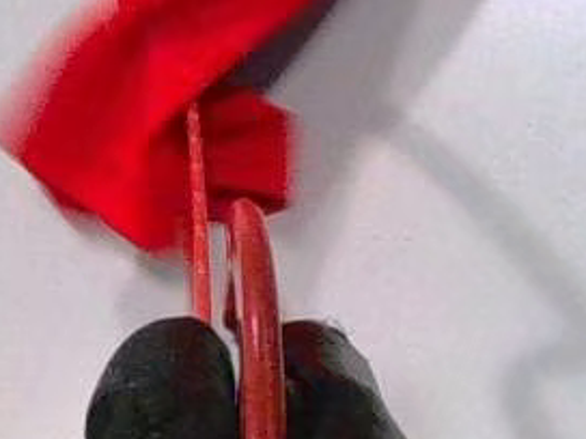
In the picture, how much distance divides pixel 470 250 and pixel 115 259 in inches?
4.36

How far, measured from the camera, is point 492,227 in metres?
0.22

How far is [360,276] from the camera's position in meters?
0.23

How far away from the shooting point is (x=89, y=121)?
242 mm

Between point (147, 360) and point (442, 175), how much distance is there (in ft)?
0.53

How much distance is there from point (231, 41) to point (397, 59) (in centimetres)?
4.4

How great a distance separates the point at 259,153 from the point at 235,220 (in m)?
0.15

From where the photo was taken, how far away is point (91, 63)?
242 mm

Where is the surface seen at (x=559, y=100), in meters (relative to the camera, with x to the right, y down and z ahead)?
(0.061, -0.027, 0.220)

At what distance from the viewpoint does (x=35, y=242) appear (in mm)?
294

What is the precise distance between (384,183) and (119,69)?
3.12 inches

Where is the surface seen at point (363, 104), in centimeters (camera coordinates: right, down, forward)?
(1.8, -3.0, 24.0)

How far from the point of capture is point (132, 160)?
9.56 inches

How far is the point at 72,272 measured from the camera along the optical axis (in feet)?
0.92

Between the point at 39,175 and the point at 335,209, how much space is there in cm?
8.3

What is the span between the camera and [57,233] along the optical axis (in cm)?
28.8

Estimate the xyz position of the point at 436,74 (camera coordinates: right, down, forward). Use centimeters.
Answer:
(3.5, -3.6, 23.4)

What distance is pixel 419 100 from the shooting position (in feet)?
0.77
